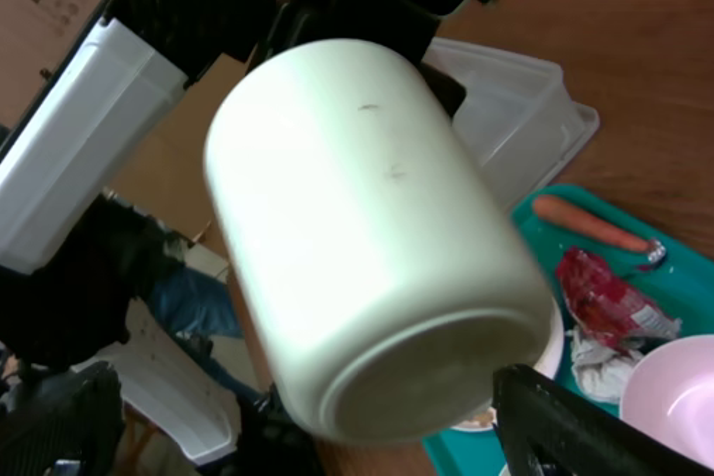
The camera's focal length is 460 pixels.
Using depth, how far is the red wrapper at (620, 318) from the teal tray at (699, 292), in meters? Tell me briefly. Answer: About 0.063 meters, straight-line.
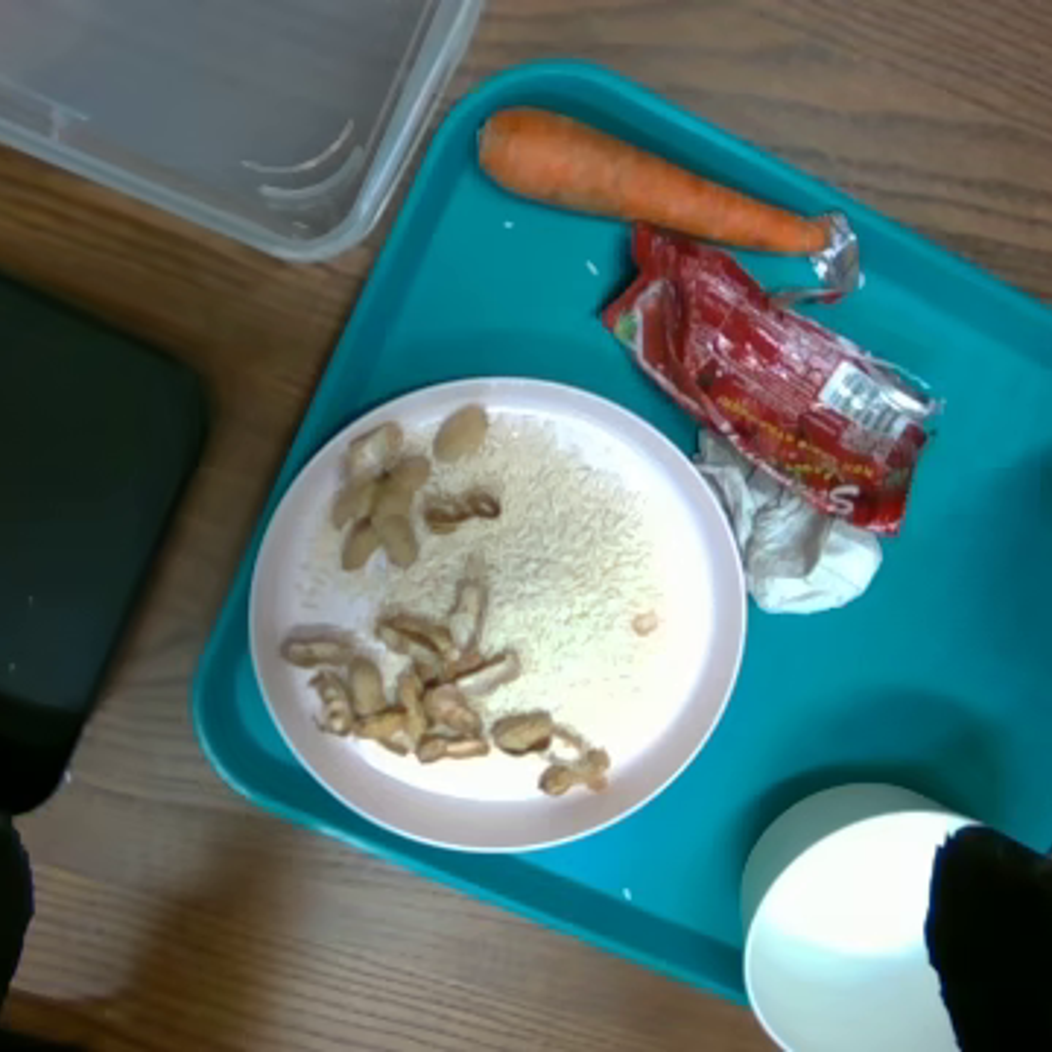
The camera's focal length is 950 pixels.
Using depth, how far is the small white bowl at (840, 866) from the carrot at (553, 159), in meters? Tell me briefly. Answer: About 0.302 meters, straight-line.
